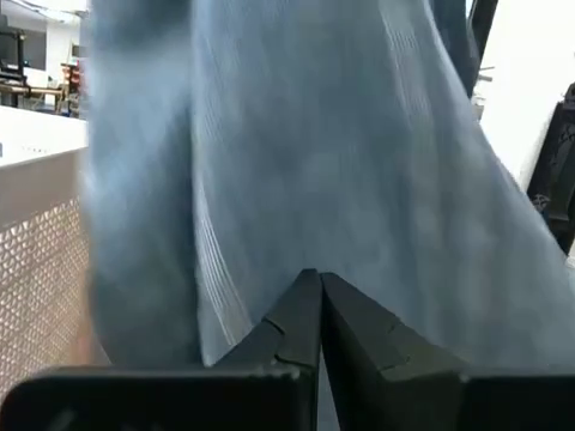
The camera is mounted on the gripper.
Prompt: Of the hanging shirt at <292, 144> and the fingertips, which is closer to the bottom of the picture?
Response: The fingertips.

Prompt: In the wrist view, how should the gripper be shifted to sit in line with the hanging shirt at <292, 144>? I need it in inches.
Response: 0.3in left / 1.5in up.

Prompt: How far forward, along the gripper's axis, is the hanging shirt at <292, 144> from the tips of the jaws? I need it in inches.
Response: 0.5in.

